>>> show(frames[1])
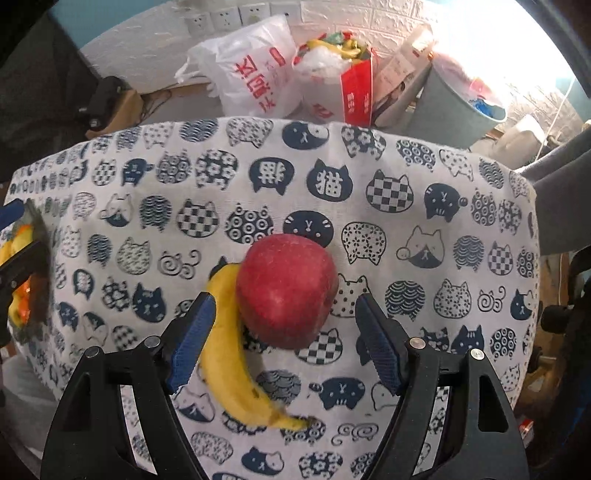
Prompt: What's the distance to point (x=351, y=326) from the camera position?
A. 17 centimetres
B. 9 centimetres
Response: A. 17 centimetres

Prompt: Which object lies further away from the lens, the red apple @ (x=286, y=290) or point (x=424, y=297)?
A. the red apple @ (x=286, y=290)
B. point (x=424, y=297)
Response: B. point (x=424, y=297)

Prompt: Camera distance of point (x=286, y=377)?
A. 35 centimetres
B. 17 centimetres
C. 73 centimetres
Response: B. 17 centimetres

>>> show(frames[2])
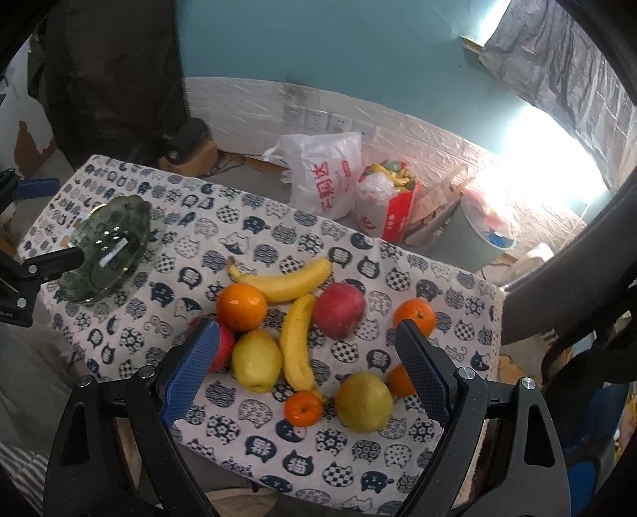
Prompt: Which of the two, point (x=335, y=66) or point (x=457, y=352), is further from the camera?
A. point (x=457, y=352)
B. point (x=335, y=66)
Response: B. point (x=335, y=66)

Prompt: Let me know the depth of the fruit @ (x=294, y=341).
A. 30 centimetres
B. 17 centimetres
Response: A. 30 centimetres

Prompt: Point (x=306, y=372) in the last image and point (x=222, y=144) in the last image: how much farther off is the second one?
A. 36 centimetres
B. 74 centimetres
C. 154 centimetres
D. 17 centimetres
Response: B. 74 centimetres

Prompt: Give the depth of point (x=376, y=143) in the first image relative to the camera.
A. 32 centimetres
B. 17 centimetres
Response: B. 17 centimetres

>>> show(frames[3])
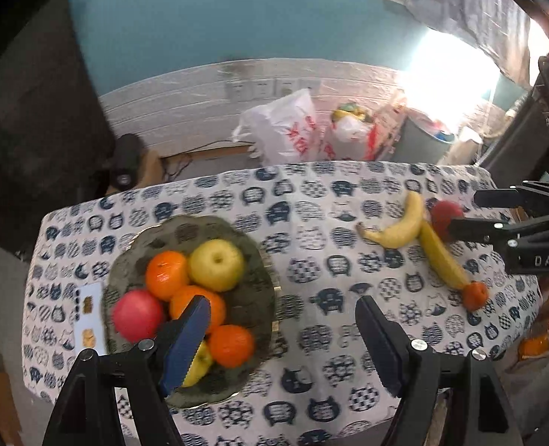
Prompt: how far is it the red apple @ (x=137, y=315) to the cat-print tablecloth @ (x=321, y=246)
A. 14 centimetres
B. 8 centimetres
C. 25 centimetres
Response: C. 25 centimetres

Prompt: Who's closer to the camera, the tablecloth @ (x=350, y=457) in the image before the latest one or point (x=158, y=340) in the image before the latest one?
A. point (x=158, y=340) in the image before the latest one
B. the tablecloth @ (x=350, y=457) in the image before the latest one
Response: B. the tablecloth @ (x=350, y=457) in the image before the latest one

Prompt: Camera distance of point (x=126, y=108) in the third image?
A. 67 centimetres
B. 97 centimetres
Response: A. 67 centimetres

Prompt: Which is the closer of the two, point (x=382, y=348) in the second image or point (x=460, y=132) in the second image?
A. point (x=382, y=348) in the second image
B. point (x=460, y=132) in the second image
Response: A. point (x=382, y=348) in the second image

